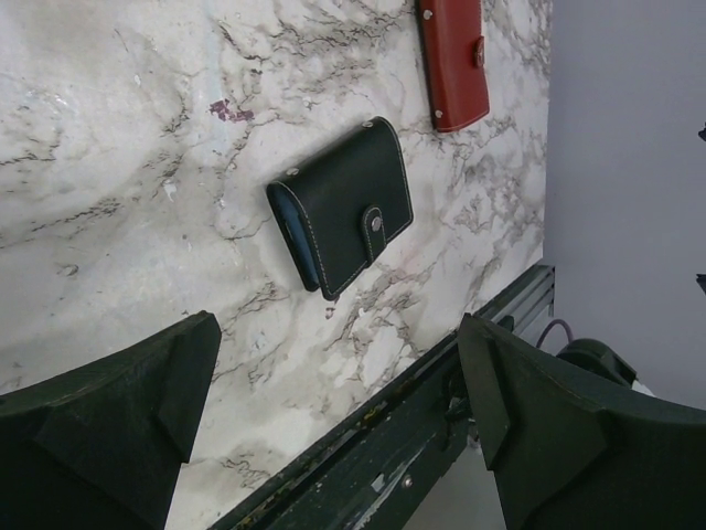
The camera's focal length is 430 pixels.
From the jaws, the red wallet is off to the right as seen in the photo.
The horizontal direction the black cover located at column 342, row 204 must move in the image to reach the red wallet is right.
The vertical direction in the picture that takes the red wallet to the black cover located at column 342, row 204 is down.
